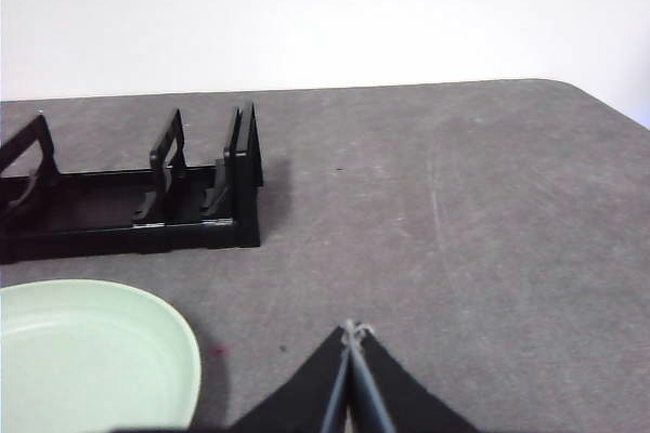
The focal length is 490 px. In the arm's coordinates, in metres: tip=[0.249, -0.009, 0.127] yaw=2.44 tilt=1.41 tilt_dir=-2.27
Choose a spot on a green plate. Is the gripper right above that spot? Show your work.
Green plate: at (88, 375)
Going straight down, the gripper lands: below the image
Error right in the image ≈ -0.149 m
Error up in the image ≈ 0.098 m
Image right, in the arm's axes = (cos(yaw), sin(yaw)) = (cos(2.44), sin(2.44)) = (-0.764, 0.645)
Image up, in the arm's axes = (-sin(yaw), cos(yaw)) = (-0.645, -0.764)
Move = error right × image right + error up × image up = -0.149 × (-0.764, 0.645) + 0.098 × (-0.645, -0.764) = (0.051, -0.171) m
Target = tip + move = (0.249, -0.009) + (0.051, -0.171) = (0.300, -0.180) m
Length of the move = √(0.051² + (-0.171)²) = 0.178 m
Lined up (within 0.02 m)? 0.178 ≥ 0.02, so no
